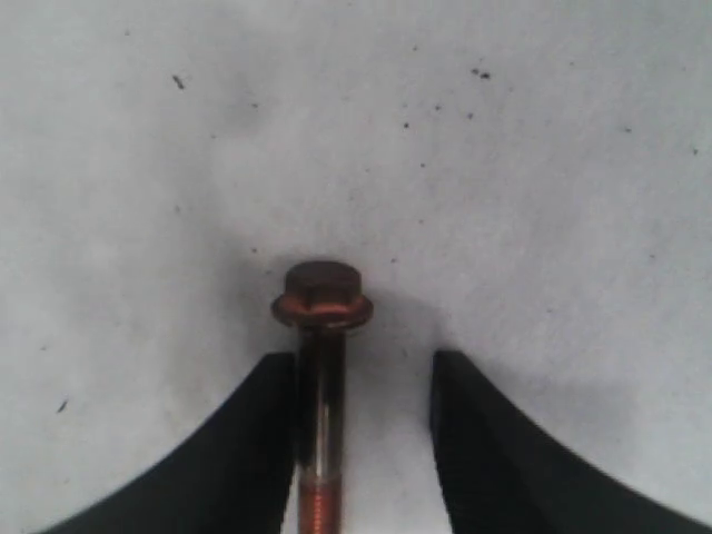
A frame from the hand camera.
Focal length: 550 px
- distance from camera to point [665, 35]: 4.2 in
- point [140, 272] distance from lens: 4.8 in
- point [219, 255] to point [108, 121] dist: 1.4 in
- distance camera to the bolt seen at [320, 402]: 4.5 in
